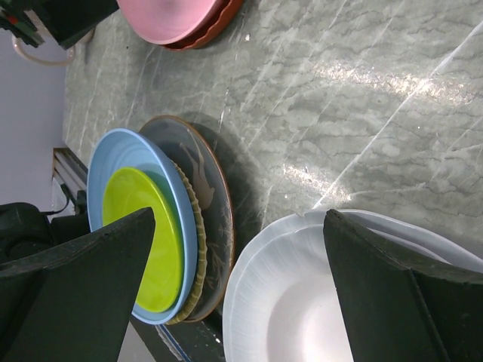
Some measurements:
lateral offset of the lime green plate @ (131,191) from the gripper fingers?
The lateral offset of the lime green plate @ (131,191) from the gripper fingertips is 4.6 in to the left.
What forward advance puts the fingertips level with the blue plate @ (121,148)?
Moving straight along its axis, the tool tip reaches the level of the blue plate @ (121,148) after 5.7 in.
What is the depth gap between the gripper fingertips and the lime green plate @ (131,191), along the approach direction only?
Only counting the approach direction, the lime green plate @ (131,191) is forward of the fingertip plane by 4.2 in.
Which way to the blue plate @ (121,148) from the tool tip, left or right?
Relative to the gripper, the blue plate @ (121,148) is on the left.
